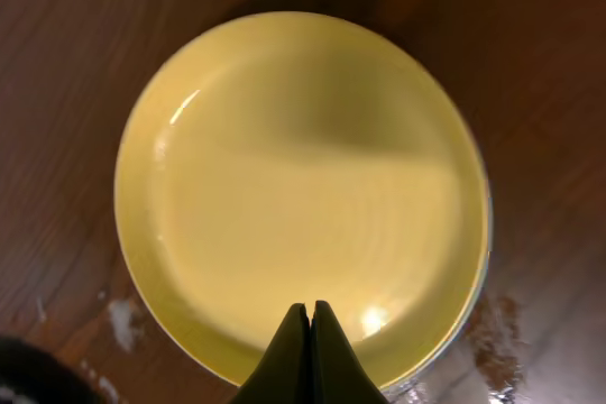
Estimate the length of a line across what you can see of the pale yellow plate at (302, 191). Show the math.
Physical size ≈ 19.2 cm
Edge pixels: (115, 196), (487, 202)
Size in pixels = sqrt((487 - 115)^2 + (202 - 196)^2) = 372 px
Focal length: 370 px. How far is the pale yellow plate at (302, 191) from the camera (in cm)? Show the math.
Depth = focal length * physical size / size in pixels = 370 * 19.2 / 372 = 19.1 cm
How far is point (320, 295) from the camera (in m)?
0.193
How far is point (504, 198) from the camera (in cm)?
16.4
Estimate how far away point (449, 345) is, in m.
0.177
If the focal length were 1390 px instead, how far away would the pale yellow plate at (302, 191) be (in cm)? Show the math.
Depth = focal length * physical size / size in pixels = 1390 * 19.2 / 372 = 71.7 cm
